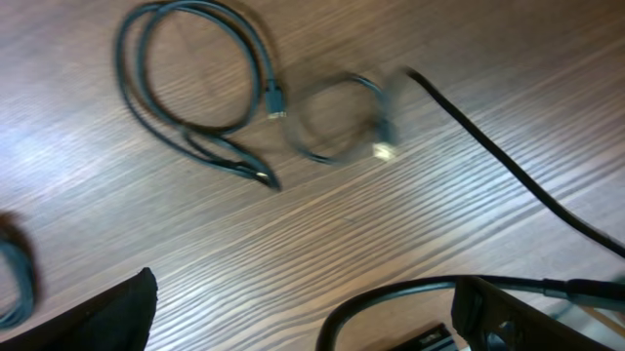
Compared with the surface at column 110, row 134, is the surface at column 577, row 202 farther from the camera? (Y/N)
Y
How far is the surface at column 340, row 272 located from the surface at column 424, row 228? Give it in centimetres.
Approx. 10.2 centimeters
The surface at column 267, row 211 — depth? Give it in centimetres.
Approx. 30.8 centimeters
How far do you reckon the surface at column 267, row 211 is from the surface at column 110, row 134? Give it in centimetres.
Approx. 15.2 centimeters
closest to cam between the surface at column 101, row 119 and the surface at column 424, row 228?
The surface at column 101, row 119
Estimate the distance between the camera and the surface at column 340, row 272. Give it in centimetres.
Approx. 34.2 centimeters
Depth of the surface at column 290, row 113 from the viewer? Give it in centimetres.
Approx. 28.0 centimeters
